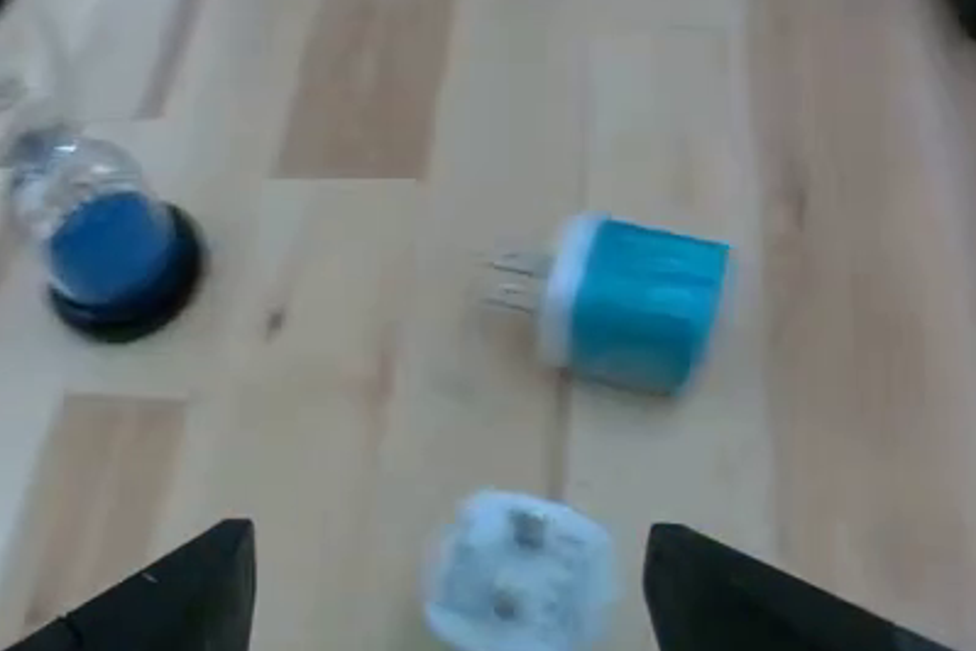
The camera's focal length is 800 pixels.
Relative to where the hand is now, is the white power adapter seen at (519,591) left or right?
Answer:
Right.
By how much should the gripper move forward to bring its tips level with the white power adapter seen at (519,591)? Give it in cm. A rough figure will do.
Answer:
2 centimeters.
